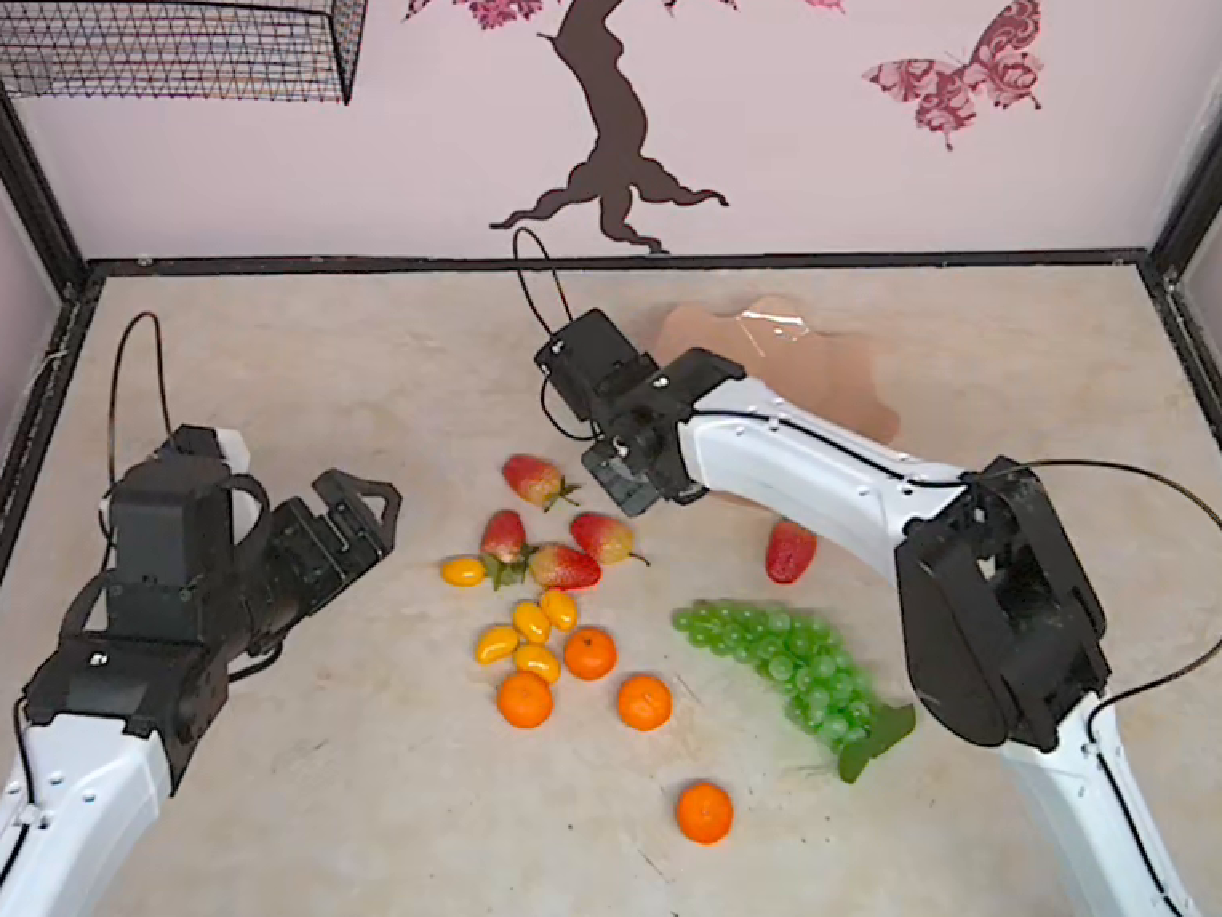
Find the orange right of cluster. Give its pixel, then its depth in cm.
(645, 703), 89.7 cm
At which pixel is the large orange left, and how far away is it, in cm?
(523, 698), 90.4 cm
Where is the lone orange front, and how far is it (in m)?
(704, 810), 0.843 m
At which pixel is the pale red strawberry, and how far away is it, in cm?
(560, 565), 97.9 cm
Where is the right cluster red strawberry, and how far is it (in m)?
(610, 541), 0.989 m
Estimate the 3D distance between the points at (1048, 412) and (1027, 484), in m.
0.563
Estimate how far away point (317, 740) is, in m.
0.910
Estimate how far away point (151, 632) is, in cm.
62.2
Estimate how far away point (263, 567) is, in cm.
70.8
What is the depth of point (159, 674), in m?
0.575
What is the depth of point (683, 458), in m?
0.733
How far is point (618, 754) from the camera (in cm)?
90.3
